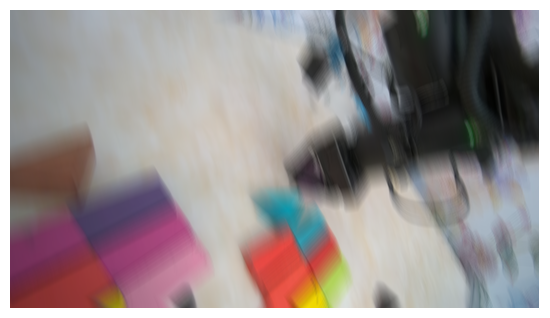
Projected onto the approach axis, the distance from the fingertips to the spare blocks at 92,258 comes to 4.1 centimeters.
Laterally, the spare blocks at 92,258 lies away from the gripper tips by 13.1 centimeters to the left.
